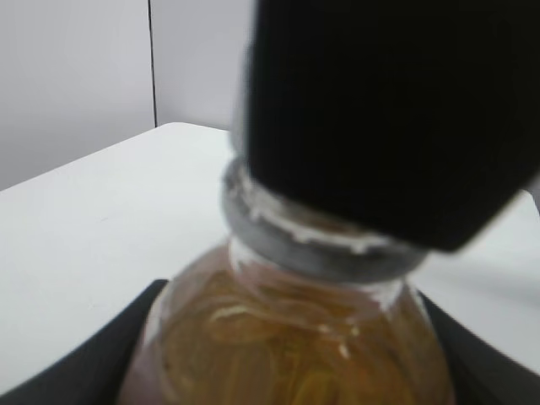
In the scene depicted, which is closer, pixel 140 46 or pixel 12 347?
pixel 12 347

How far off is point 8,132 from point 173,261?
368 mm

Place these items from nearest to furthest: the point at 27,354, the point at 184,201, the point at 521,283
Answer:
1. the point at 27,354
2. the point at 521,283
3. the point at 184,201

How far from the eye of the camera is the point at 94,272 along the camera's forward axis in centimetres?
35.6

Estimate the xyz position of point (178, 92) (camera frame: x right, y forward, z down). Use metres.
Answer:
(-0.175, 0.797, -0.184)

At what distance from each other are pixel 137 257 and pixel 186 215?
9.1cm

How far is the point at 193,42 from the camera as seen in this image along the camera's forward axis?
741mm

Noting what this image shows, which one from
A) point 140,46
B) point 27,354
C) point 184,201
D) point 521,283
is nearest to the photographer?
point 27,354

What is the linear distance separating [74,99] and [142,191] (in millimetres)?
265

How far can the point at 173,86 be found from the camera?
0.796 metres

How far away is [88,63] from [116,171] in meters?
0.231

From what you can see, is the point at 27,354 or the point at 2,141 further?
the point at 2,141

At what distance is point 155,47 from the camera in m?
0.778

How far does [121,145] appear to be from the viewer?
2.104 feet

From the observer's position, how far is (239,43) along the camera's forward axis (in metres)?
0.704

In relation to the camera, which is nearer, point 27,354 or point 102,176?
point 27,354

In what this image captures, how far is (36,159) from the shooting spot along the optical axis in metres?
0.634

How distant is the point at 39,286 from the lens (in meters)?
0.334

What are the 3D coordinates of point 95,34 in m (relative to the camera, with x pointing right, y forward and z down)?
(-0.277, 0.667, -0.246)

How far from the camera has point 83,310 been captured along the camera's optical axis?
0.313m

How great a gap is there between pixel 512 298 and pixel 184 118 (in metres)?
0.634

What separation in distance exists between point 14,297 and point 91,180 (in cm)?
21.9

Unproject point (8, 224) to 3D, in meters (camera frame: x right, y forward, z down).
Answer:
(-0.256, 0.410, 0.035)
